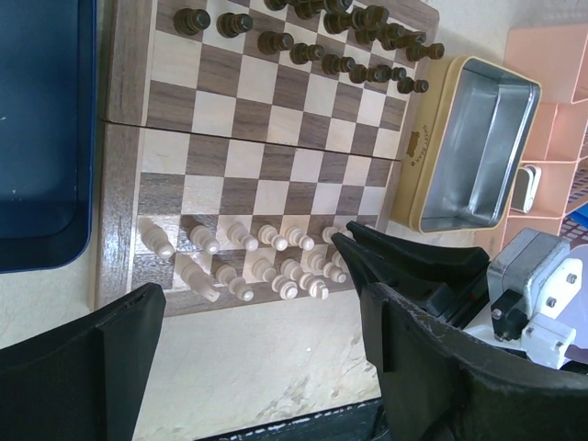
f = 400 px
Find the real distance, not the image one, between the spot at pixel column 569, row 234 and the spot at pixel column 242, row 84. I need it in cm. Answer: Straight line: 60.7 centimeters.
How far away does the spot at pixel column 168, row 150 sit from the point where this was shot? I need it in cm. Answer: Around 26.4 centimeters.
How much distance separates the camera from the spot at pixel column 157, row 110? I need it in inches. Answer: That's 9.9 inches.
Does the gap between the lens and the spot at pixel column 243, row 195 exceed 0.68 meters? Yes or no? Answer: no
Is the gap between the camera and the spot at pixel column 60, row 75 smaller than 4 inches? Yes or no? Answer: no
